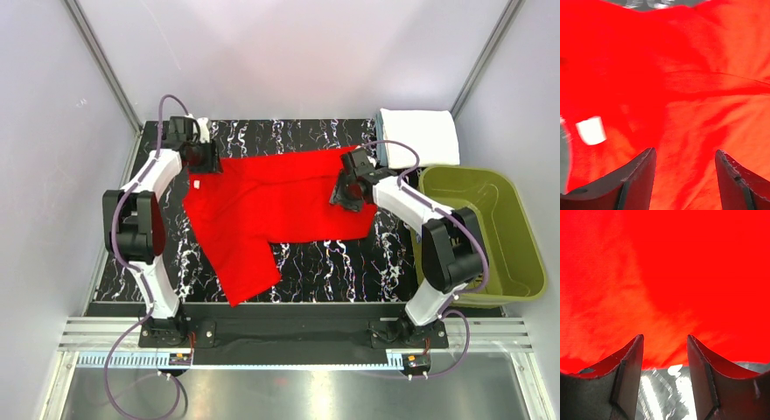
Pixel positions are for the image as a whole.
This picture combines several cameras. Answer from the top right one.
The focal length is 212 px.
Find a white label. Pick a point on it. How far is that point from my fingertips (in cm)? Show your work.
Where the fingertips would meet: at (685, 154), depth ~ 14.9 cm
White label: at (591, 130), depth ~ 22.0 cm
Ahead = object depth - fingertip depth = 22.0 - 14.9 = 7.1 cm
Right of the fingertips ~ -9.9 cm
Down from the fingertips ~ -1.6 cm
Total distance = sqrt(ahead**2 + right**2 + down**2) = sqrt(7.1**2 + (-9.9)**2 + (-1.6)**2) = 12.3 cm
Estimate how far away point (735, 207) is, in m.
0.090
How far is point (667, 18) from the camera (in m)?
0.213
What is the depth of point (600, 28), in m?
0.201
